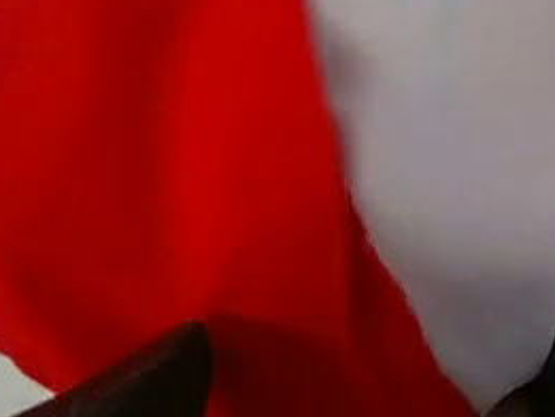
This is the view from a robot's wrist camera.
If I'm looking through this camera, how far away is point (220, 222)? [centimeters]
13.5

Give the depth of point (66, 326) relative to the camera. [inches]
5.8

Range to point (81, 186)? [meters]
0.141

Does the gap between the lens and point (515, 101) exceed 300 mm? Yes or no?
no

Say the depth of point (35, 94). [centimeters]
14.0

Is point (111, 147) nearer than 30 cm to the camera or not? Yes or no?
yes

